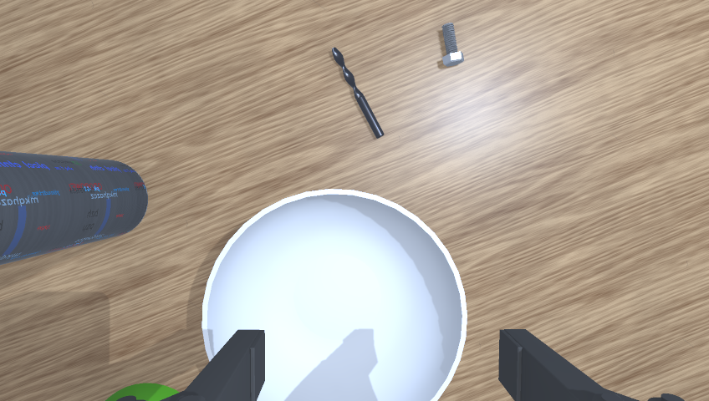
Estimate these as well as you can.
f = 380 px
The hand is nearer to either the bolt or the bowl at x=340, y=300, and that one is the bowl.
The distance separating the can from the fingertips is 7 in.
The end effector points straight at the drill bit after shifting 0 in left and 5 in up.
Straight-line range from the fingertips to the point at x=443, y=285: 4 in.
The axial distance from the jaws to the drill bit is 5 in.
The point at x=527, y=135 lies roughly 8 in from the fingertips.
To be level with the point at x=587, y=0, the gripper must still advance 5 in.
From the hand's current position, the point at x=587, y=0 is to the right.
